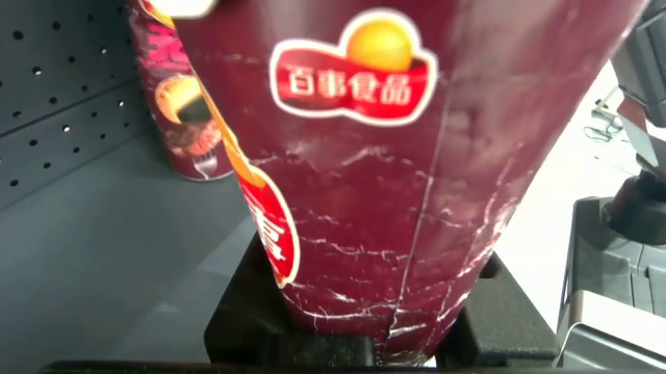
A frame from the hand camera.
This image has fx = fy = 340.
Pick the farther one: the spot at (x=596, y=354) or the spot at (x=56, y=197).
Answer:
spot at (x=596, y=354)
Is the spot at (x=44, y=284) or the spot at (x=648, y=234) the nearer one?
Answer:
spot at (x=44, y=284)
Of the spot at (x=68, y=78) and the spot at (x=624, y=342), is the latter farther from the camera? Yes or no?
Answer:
yes
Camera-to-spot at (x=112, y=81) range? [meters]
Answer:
0.30
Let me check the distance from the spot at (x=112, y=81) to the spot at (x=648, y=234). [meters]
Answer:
0.65
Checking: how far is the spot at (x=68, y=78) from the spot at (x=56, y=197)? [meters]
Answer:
0.10
